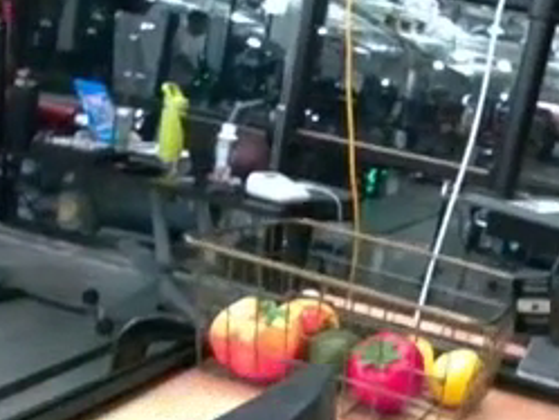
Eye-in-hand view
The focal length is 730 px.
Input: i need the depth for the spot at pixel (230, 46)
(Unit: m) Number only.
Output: 3.55
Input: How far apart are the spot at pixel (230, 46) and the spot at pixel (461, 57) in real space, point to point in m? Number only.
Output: 1.06
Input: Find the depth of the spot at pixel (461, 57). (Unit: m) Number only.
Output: 3.26
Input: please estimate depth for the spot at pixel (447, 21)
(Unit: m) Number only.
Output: 3.25
